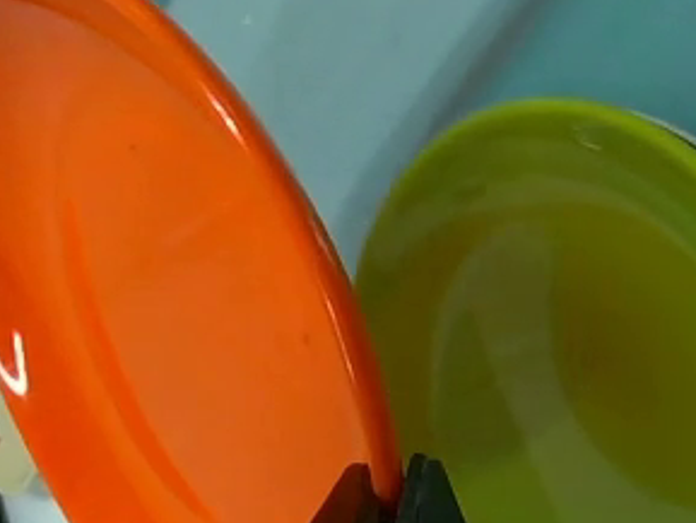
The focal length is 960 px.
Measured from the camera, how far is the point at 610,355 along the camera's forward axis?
8.25 inches

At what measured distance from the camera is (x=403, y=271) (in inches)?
9.72

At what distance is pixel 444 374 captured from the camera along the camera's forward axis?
247 mm

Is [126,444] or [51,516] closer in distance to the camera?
[126,444]

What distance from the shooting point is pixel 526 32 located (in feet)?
0.814

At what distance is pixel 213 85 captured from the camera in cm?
13.7

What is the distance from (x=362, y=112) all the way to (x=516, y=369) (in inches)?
4.27

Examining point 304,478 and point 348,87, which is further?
point 348,87

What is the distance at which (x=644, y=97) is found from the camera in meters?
0.221

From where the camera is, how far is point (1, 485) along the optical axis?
1.867 feet

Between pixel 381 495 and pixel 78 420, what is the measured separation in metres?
0.134

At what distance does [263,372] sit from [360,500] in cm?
6.7

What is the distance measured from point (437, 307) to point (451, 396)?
0.024 m

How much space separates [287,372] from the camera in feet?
0.583

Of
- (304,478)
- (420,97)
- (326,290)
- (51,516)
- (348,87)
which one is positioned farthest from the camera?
(51,516)

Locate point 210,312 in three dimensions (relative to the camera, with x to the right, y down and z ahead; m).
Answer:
(-0.027, 0.010, 0.195)

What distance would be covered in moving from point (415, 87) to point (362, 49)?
28 millimetres

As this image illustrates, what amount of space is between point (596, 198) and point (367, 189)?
11.2cm

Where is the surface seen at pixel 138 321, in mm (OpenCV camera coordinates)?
(-47, 14, 218)

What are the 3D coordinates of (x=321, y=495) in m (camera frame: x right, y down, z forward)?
(-0.005, 0.044, 0.176)

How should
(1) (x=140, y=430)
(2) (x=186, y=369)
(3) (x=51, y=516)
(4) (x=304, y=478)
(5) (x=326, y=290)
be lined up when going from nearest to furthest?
(5) (x=326, y=290)
(4) (x=304, y=478)
(2) (x=186, y=369)
(1) (x=140, y=430)
(3) (x=51, y=516)

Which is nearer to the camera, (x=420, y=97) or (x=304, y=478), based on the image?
(x=304, y=478)

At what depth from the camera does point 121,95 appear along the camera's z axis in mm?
188
